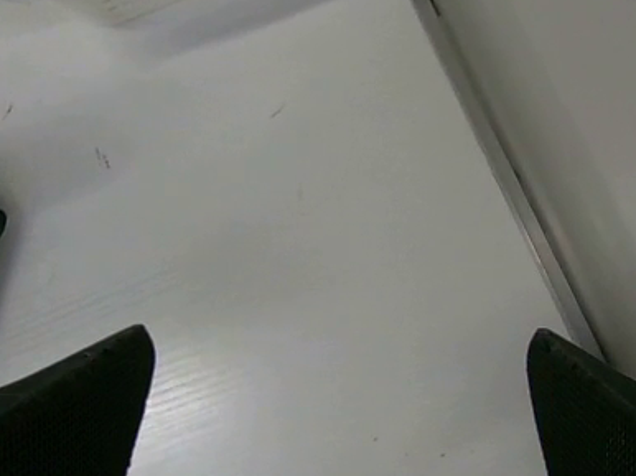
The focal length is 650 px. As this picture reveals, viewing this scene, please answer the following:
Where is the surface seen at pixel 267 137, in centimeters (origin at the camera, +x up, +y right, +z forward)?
(6.6, -3.2, 43.1)

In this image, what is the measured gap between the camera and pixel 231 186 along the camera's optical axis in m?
0.427

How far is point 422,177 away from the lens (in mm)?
416

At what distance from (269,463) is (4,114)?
291 mm

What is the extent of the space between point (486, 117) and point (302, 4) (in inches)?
5.85

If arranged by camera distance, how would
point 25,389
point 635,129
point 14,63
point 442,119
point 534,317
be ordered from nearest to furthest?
1. point 25,389
2. point 635,129
3. point 534,317
4. point 442,119
5. point 14,63

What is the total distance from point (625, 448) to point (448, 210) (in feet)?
1.077

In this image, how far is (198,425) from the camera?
0.398 meters

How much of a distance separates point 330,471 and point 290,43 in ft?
0.917

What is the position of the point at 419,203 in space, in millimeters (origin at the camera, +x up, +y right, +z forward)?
(22, 65, 413)

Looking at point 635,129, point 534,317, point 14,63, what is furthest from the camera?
point 14,63

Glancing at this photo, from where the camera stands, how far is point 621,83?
11.26 inches

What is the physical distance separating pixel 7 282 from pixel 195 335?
12.8cm

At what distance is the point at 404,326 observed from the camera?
398mm

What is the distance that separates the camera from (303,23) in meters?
0.446

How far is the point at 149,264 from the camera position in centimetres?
42.1

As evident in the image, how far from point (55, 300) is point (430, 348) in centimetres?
24.0

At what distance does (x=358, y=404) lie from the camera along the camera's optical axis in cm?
39.1

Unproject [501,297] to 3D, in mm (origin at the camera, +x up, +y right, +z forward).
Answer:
(-37, 115, 396)

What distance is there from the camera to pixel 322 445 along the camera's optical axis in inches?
15.30

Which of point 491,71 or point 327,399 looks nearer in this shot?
point 327,399

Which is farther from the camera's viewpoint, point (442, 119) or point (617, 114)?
point (442, 119)

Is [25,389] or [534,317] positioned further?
[534,317]
